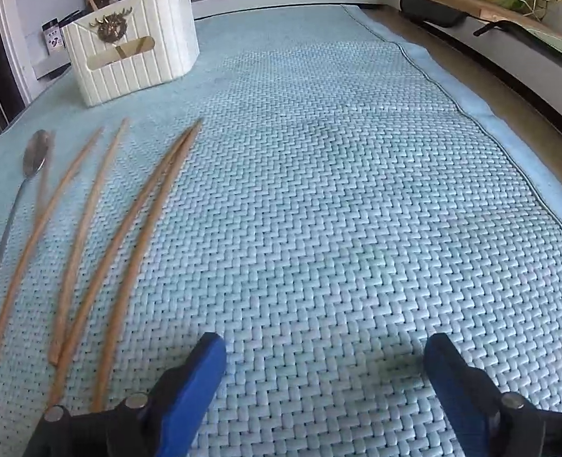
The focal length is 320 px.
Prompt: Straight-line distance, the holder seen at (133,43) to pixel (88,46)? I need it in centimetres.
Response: 6.4 cm.

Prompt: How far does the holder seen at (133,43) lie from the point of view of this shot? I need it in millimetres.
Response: 303 mm.

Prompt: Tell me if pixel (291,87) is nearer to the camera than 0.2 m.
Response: No.

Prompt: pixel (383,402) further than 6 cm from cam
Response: Yes.

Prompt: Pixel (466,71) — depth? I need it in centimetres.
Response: 31.4 cm.

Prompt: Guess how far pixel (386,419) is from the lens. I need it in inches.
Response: 3.7 in.

